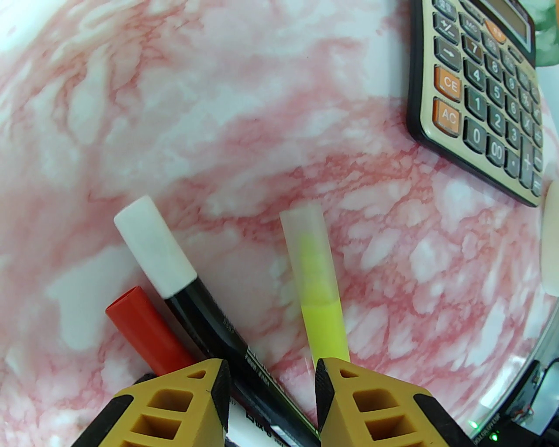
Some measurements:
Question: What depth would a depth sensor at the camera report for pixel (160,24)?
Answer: 0.09 meters

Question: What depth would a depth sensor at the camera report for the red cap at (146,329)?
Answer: 0.09 meters

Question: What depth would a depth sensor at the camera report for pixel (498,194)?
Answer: 0.14 meters

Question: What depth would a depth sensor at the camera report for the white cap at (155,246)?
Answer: 0.09 meters

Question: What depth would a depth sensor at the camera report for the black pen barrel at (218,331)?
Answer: 0.09 meters

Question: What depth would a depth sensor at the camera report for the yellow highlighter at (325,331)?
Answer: 0.10 meters

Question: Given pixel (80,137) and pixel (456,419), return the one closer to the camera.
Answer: Pixel (80,137)

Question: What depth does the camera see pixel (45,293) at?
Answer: 0.09 meters

